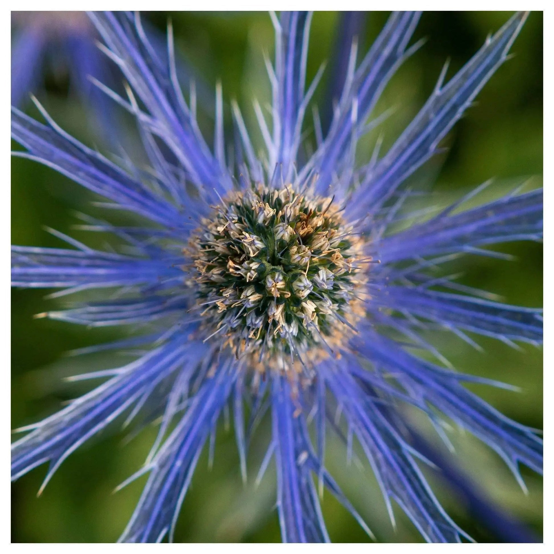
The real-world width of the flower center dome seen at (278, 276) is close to 19 millimetres.
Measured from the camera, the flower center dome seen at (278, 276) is 69 millimetres away.
